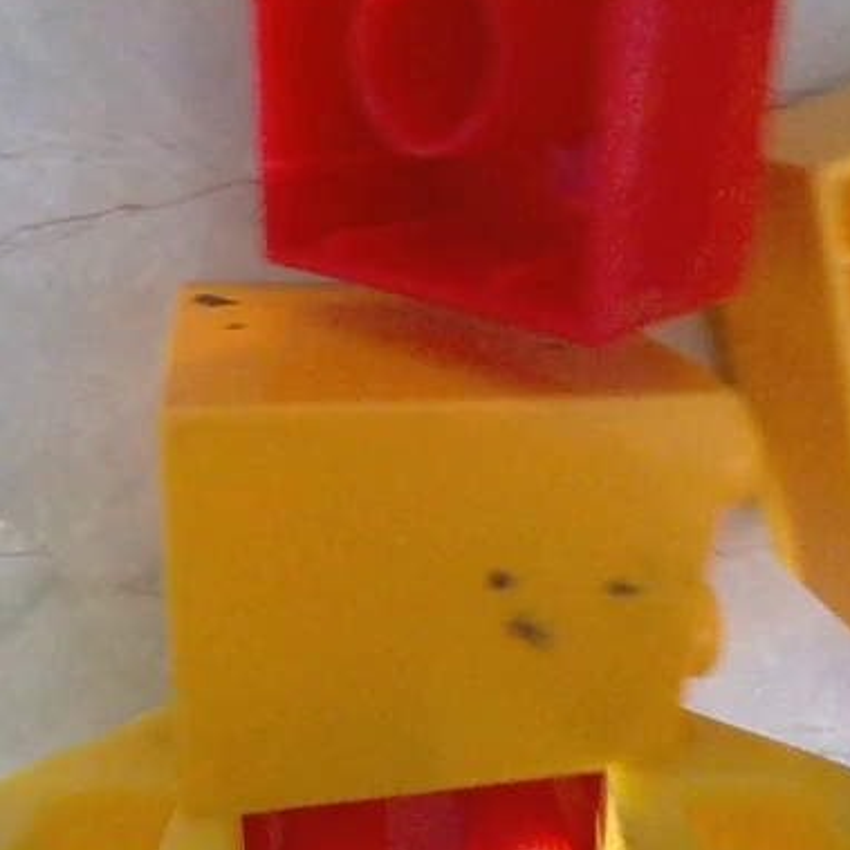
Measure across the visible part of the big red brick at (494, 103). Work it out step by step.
Actual size: about 3.5 cm
Endpoints: (259, 103), (768, 103)
Size in the image = 768 - 259 = 509 px
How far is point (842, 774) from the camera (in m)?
0.07
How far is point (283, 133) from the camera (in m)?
0.07
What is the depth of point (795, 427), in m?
0.08
